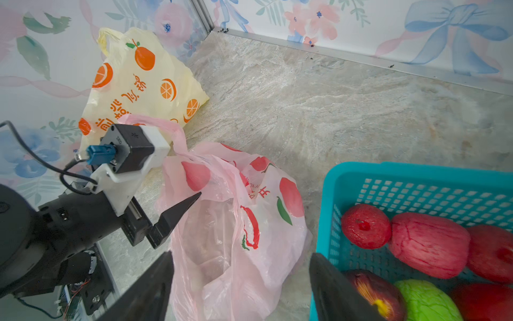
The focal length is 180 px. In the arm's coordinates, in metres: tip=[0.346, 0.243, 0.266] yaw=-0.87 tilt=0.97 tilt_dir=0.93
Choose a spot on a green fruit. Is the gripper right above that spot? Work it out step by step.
Green fruit: at (430, 305)
Going straight down, the gripper lands at: (286, 260)
Gap right in the image ≈ 0.149 m
Gap up in the image ≈ -0.038 m
Image right, in the arm's axes = (cos(yaw), sin(yaw)) = (cos(-0.87), sin(-0.87)) = (0.645, -0.764)
Image up, in the arm's axes = (-sin(yaw), cos(yaw)) = (0.764, 0.645)
Move = gap right * image right + gap up * image up = 0.149 * (0.645, -0.764) + (-0.038) * (0.764, 0.645) = (0.067, -0.138) m
New position = tip + move = (0.346, 0.243) + (0.067, -0.138) = (0.413, 0.105) m
Length of the move = sqrt(0.067^2 + (-0.138)^2) = 0.153 m
Lined up (within 0.02 m)? 0.153 >= 0.02, so no
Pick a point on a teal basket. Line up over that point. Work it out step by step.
Teal basket: at (398, 187)
Going straight down, the gripper lands at: (286, 260)
Gap right in the image ≈ 0.149 m
Gap up in the image ≈ 0.081 m
Image right, in the arm's axes = (cos(yaw), sin(yaw)) = (cos(-0.87), sin(-0.87)) = (0.645, -0.764)
Image up, in the arm's axes = (-sin(yaw), cos(yaw)) = (0.764, 0.645)
Move = gap right * image right + gap up * image up = 0.149 * (0.645, -0.764) + 0.081 * (0.764, 0.645) = (0.158, -0.062) m
New position = tip + move = (0.346, 0.243) + (0.158, -0.062) = (0.504, 0.181) m
Length of the move = sqrt(0.158^2 + (-0.062)^2) = 0.170 m
Lined up before moving (within 0.02 m)? 0.170 >= 0.02, so no
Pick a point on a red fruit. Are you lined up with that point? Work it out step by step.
Red fruit: at (366, 223)
Going straight down, the gripper lands at: (286, 260)
Gap right in the image ≈ 0.110 m
Gap up in the image ≈ 0.045 m
Image right, in the arm's axes = (cos(yaw), sin(yaw)) = (cos(-0.87), sin(-0.87)) = (0.645, -0.764)
Image up, in the arm's axes = (-sin(yaw), cos(yaw)) = (0.764, 0.645)
Move = gap right * image right + gap up * image up = 0.110 * (0.645, -0.764) + 0.045 * (0.764, 0.645) = (0.105, -0.055) m
New position = tip + move = (0.346, 0.243) + (0.105, -0.055) = (0.451, 0.188) m
Length of the move = sqrt(0.105^2 + (-0.055)^2) = 0.119 m
Lined up (within 0.02 m)? 0.119 >= 0.02, so no
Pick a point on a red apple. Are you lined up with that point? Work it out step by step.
Red apple: at (382, 294)
Going straight down, the gripper lands at: (286, 260)
Gap right in the image ≈ 0.101 m
Gap up in the image ≈ -0.030 m
Image right, in the arm's axes = (cos(yaw), sin(yaw)) = (cos(-0.87), sin(-0.87)) = (0.645, -0.764)
Image up, in the arm's axes = (-sin(yaw), cos(yaw)) = (0.764, 0.645)
Move = gap right * image right + gap up * image up = 0.101 * (0.645, -0.764) + (-0.030) * (0.764, 0.645) = (0.042, -0.097) m
New position = tip + move = (0.346, 0.243) + (0.042, -0.097) = (0.388, 0.146) m
Length of the move = sqrt(0.042^2 + (-0.097)^2) = 0.106 m
Lined up (within 0.02 m)? 0.106 >= 0.02, so no
